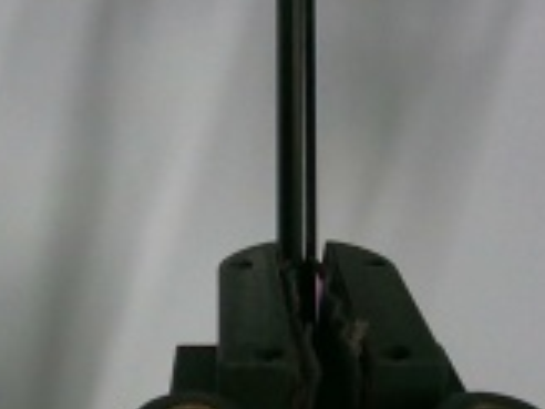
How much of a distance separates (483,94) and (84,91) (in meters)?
0.110

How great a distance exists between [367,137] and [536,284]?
0.215ft

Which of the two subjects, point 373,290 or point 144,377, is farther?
point 144,377

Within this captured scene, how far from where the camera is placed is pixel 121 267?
0.186m

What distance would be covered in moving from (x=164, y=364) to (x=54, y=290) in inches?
1.35

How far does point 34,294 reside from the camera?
0.181 meters

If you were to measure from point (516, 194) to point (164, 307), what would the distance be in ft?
0.345

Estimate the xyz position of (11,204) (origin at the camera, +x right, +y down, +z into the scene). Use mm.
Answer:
(-67, 0, 181)

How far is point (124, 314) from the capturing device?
0.609 feet

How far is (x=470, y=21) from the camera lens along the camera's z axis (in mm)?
212

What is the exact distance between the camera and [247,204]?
0.194 m

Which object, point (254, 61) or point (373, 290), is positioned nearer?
point (373, 290)

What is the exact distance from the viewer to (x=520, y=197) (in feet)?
0.694

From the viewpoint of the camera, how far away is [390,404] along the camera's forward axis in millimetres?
78

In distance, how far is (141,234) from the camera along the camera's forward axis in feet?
0.616

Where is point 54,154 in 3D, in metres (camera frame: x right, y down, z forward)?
(-0.056, -0.013, 0.185)

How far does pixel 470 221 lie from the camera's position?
0.682 ft

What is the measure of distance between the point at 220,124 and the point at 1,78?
57 millimetres

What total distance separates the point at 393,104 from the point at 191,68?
2.23 inches

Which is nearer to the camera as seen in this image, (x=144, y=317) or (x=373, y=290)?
(x=373, y=290)

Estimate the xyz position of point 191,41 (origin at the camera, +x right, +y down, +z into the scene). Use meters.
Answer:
(-0.022, -0.042, 0.194)
